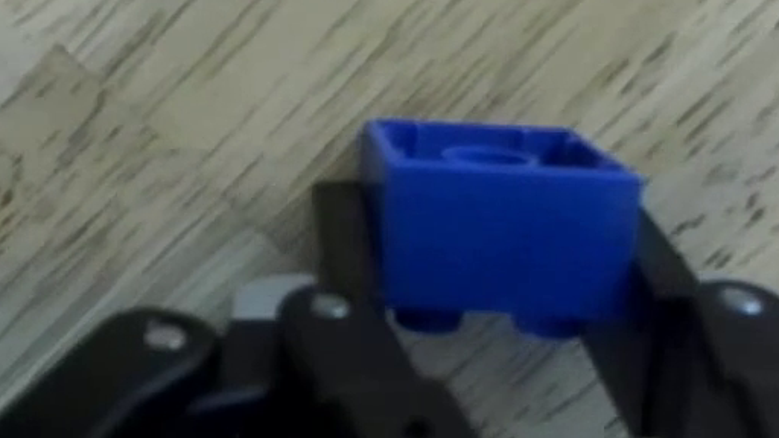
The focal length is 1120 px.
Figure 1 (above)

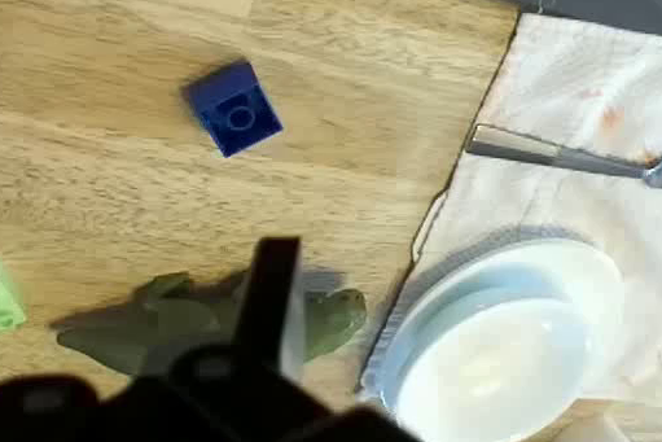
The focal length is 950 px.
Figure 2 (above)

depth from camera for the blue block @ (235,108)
Maybe 44.6 centimeters.

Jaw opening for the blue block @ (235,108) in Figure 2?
About 3.4 centimeters.

